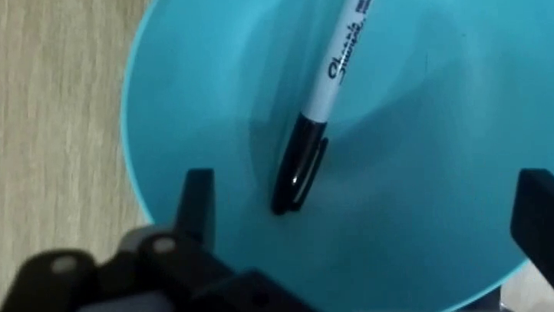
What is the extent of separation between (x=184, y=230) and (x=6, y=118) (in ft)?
0.580

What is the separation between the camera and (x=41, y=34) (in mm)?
249

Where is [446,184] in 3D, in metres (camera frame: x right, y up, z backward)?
(0.081, -0.013, -0.272)

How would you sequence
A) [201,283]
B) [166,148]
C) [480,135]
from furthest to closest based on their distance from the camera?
[480,135]
[166,148]
[201,283]

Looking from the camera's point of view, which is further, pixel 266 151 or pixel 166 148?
pixel 266 151

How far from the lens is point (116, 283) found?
0.369 feet

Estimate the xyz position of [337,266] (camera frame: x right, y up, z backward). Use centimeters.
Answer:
(2.7, -4.9, -25.6)

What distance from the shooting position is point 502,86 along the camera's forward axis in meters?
0.265

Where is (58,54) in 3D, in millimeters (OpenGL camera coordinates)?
(-100, 47, -252)

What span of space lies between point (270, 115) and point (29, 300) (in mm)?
182

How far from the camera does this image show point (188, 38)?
0.732 ft

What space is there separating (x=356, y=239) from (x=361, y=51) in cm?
8.8

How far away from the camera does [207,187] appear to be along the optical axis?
144 millimetres

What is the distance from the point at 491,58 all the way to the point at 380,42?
0.052 metres

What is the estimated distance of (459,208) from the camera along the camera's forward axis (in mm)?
263

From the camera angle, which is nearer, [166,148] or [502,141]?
[166,148]

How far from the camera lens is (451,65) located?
10.61 inches

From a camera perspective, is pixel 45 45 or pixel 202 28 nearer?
pixel 202 28

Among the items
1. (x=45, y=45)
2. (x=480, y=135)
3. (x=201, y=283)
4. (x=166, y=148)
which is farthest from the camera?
(x=480, y=135)

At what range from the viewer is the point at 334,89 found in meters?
0.255

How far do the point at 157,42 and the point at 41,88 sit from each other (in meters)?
0.088

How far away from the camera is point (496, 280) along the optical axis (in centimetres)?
23.3

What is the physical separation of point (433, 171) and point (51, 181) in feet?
0.612
